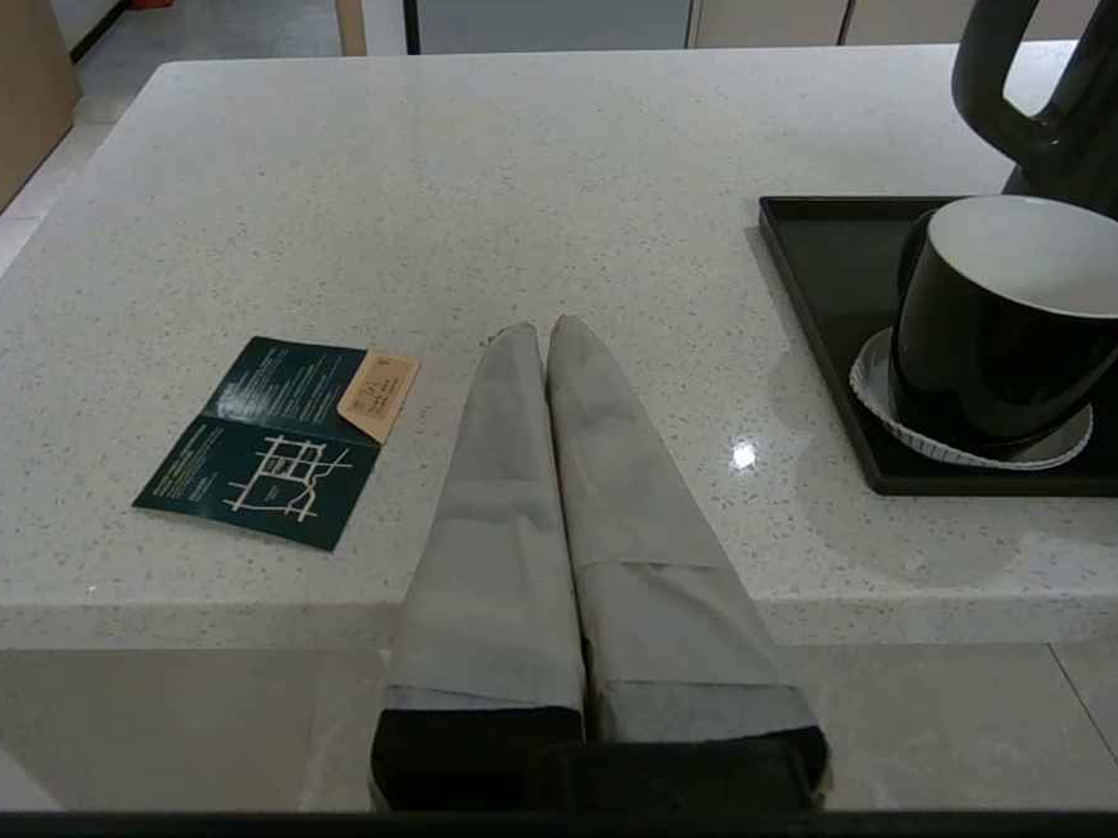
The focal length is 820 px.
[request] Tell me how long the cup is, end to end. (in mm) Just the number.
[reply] 115
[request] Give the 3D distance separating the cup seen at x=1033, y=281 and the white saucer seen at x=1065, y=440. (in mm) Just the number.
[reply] 78
